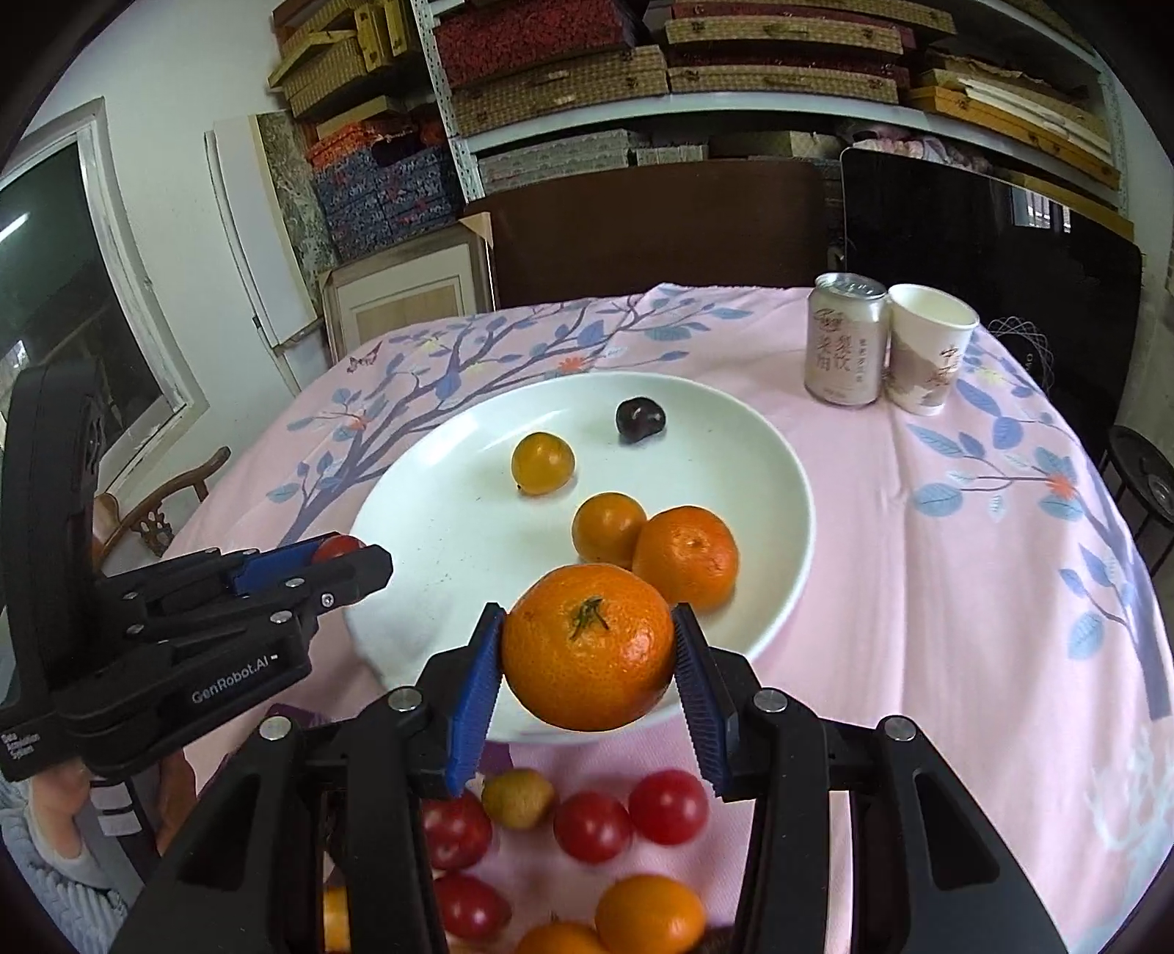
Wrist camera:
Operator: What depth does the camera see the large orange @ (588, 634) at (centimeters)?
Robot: 9.6 cm
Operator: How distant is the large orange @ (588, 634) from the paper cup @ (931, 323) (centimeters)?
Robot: 29.8 cm
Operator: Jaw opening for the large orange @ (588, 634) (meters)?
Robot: 0.040 m
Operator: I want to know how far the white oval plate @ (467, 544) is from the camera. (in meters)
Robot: 0.263 m
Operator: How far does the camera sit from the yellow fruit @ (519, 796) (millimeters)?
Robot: 140 mm
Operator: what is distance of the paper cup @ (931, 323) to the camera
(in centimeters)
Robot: 21.9 cm
